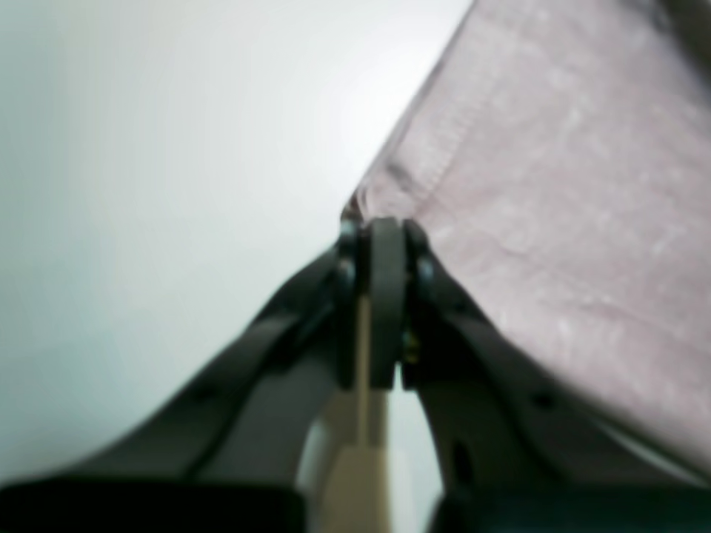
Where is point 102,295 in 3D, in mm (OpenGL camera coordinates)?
(-67, -8, -109)

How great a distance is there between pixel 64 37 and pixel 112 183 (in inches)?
1.72

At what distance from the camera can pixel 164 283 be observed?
0.361ft

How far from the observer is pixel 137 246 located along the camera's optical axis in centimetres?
11.0

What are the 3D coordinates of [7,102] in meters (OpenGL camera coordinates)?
(-0.093, 0.044, -0.111)

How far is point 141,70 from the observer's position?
115 mm

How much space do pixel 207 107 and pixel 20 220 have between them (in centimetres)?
5.7

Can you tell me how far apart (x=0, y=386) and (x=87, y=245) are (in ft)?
0.136

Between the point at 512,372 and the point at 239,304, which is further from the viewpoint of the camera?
the point at 239,304

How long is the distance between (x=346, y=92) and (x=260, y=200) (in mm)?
41

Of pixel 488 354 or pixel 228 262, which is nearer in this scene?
pixel 488 354

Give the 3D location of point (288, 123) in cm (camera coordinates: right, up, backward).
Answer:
(-1.9, 4.1, -11.6)

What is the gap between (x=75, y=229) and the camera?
0.110 metres

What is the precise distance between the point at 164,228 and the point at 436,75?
91 mm

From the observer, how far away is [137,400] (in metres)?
0.107

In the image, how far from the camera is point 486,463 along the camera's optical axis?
6.6 centimetres

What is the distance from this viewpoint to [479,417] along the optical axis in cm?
6.9

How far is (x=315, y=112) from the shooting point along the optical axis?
11.7 centimetres

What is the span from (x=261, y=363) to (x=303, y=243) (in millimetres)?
49

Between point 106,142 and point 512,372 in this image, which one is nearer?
point 512,372

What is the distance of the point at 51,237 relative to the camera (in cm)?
10.9
